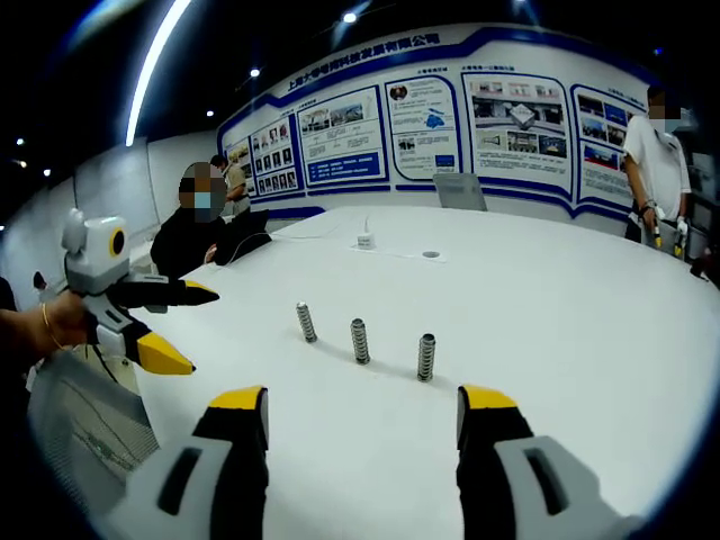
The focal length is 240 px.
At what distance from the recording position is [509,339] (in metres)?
0.26

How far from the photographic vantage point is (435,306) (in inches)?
13.74

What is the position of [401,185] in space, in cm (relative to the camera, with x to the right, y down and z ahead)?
(37.6, -95.1, 226.4)

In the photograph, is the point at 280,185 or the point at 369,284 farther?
the point at 280,185

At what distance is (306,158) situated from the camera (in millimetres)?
2691

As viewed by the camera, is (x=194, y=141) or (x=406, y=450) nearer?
(x=406, y=450)

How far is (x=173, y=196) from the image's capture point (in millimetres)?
3140

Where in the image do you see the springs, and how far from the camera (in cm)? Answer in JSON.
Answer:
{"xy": [358, 341], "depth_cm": 24.9}

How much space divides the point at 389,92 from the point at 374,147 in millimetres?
637

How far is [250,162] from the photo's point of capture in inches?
129.29

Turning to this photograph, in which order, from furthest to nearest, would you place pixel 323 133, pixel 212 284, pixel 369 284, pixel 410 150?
pixel 323 133 > pixel 410 150 > pixel 212 284 > pixel 369 284

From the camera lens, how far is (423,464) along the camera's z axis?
0.14 metres

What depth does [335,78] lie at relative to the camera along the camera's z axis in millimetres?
1947

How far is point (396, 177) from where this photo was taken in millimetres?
2248

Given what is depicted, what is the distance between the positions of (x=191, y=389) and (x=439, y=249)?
0.57 metres

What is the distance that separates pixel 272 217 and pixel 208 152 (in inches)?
90.49

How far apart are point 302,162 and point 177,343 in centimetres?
298.8

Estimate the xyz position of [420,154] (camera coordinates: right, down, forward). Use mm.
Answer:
(535, -1181, 1999)
